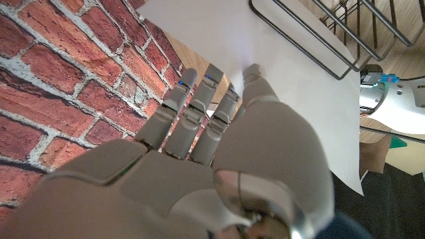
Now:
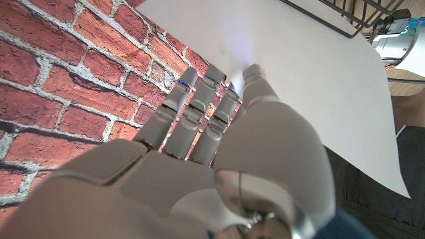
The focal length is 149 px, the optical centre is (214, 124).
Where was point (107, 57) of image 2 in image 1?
[63, 58]
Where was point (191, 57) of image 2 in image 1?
[171, 77]
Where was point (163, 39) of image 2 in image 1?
[141, 53]
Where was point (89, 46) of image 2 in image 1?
[37, 40]
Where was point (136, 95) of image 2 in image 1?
[94, 108]
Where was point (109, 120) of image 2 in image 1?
[45, 135]
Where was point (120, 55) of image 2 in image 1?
[81, 59]
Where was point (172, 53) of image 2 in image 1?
[149, 69]
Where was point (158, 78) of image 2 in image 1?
[127, 93]
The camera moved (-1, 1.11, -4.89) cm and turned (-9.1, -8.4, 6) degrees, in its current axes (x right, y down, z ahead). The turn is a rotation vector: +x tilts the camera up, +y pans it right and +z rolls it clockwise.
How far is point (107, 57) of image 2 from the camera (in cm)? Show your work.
In image 1: (63, 58)
Lens distortion: small, but non-square pixels can throw off triangulation
Depth by eye: about 38.7 cm
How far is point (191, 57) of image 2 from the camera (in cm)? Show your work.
In image 1: (171, 77)
Lens distortion: small, but non-square pixels can throw off triangulation
Depth by eye: about 60.3 cm
